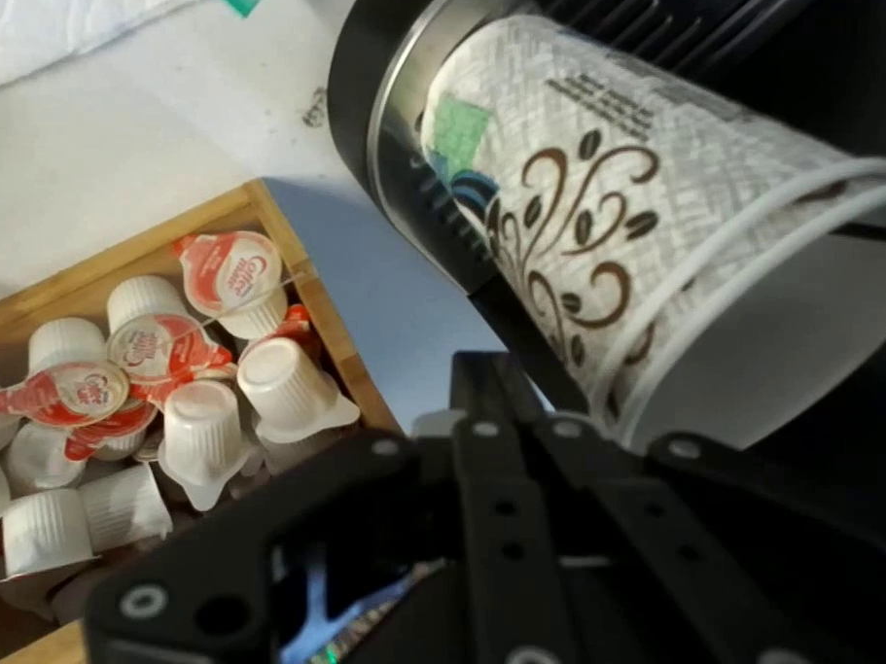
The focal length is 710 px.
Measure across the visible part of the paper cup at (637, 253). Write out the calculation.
Real span ≈ 12.7 cm
Edges: (437, 171), (874, 351)
Apparent span = √((874 − 437)² + (351 − 171)²) = 473 px
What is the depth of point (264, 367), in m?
0.265
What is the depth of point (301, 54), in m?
0.242
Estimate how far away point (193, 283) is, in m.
0.251
